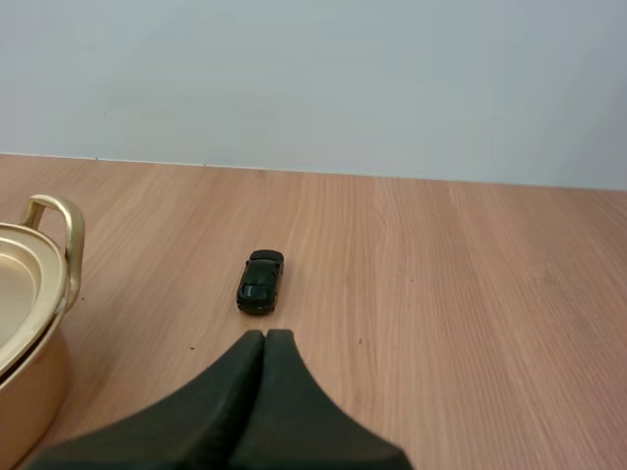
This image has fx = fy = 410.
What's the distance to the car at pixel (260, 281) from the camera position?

29.9 cm

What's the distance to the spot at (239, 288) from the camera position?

29.8 cm

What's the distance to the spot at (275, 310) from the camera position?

30.5 cm

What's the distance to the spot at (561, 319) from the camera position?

30.0 cm

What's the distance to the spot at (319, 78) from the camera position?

43.0 cm

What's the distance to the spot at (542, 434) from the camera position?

22.8 cm

